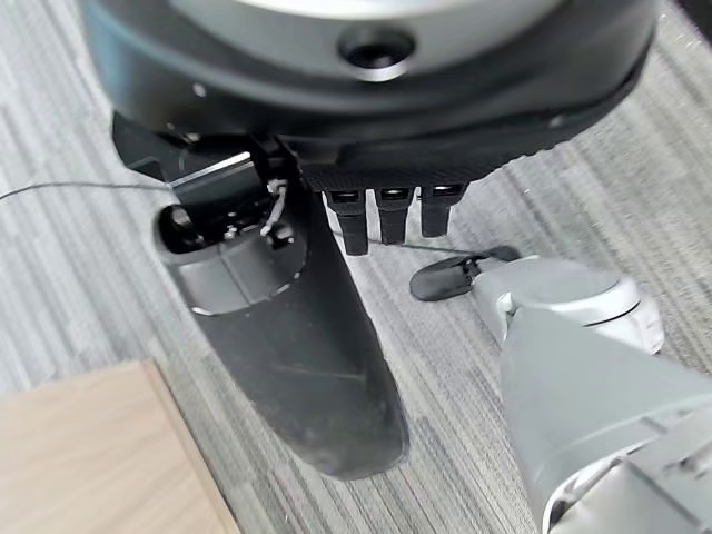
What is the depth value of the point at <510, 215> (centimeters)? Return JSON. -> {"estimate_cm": 56.9}
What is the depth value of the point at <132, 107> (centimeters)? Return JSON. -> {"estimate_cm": 5.2}
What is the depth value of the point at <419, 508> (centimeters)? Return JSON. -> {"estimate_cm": 64.4}
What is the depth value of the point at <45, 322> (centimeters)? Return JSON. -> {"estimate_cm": 86.7}
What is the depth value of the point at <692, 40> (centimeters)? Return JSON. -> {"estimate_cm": 48.8}
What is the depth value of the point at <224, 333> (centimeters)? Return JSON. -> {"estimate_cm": 6.8}
